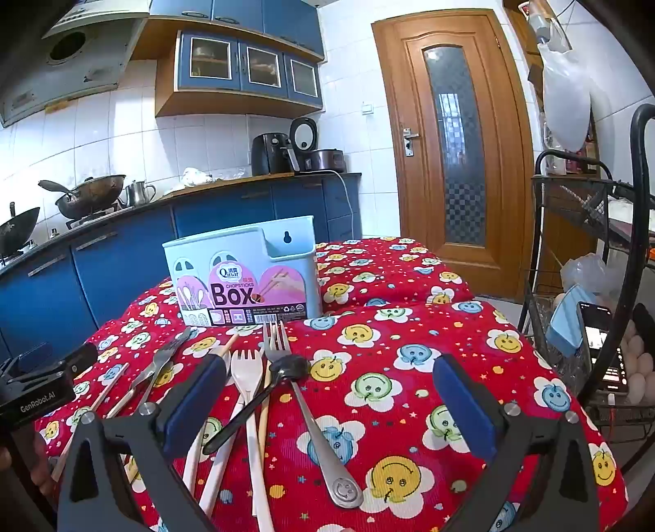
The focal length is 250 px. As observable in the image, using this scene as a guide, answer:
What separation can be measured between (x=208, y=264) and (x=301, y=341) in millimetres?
135

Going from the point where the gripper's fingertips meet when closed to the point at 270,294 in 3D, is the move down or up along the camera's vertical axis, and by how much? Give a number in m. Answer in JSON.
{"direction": "up", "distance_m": 0.026}

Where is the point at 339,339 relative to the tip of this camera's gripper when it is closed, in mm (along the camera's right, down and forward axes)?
(9, 14, 99)

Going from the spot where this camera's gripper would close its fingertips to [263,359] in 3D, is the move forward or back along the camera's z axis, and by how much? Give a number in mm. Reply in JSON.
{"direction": "forward", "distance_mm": 75}

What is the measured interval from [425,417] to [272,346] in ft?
0.47

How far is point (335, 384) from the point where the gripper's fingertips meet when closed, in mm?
59

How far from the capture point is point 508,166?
1.01m

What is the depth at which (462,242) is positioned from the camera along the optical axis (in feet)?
4.46

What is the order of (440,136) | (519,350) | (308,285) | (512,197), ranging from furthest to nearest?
(440,136) → (512,197) → (308,285) → (519,350)

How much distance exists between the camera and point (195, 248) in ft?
0.84

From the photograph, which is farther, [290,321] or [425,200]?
[425,200]

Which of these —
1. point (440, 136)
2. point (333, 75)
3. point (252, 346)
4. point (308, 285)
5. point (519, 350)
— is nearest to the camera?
point (519, 350)

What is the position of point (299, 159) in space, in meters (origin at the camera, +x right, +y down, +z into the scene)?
(-0.177, -0.778, 1.426)

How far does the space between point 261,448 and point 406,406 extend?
9.5cm

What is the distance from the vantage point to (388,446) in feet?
0.39

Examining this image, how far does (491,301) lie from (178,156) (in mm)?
2009

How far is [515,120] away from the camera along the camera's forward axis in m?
0.86

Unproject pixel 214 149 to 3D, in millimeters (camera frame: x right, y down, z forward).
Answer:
(-674, -801, 1227)

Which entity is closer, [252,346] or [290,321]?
[252,346]

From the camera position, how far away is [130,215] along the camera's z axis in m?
0.58

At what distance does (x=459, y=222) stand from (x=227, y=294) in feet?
4.70

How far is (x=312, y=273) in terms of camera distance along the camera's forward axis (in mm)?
272

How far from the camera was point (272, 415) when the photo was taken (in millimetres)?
151

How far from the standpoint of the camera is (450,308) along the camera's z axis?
0.821ft

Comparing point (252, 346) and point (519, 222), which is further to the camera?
point (519, 222)

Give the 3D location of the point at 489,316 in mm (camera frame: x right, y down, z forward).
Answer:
(168, 33, 222)

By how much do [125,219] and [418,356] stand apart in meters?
0.83
